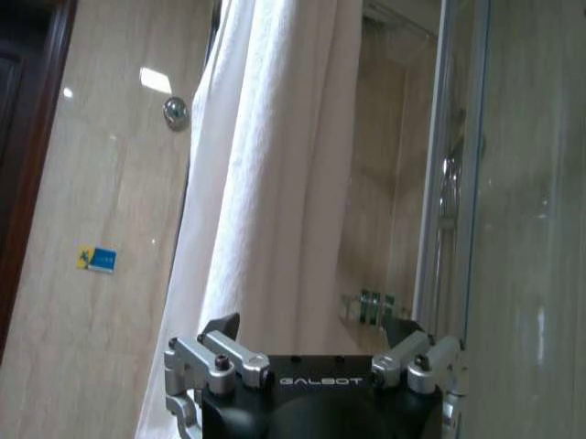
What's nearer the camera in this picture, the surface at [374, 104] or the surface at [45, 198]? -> the surface at [45, 198]
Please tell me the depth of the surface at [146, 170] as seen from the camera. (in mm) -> 1209mm
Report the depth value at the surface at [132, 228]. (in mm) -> 1183mm
